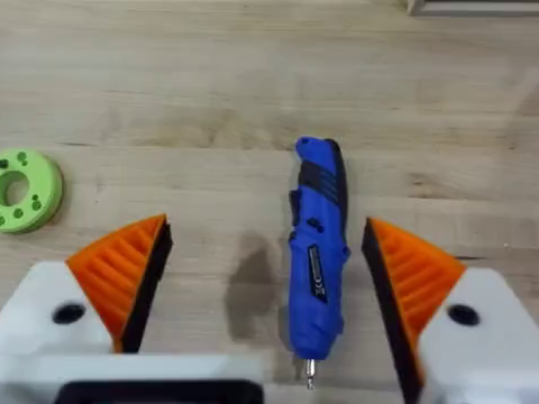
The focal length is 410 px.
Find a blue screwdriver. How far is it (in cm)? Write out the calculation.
Position in the image: (318, 198)
Edge pixels: (319, 139), (319, 360)
Apparent span = 360 − 139 = 221 px
True span ≈ 20.0 cm
Distance from the camera = focal length × true span / apparent span = 410 × 20.0 / 221 = 37.1 cm
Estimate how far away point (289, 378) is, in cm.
37.9
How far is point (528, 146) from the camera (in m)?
0.419
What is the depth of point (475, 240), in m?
0.399
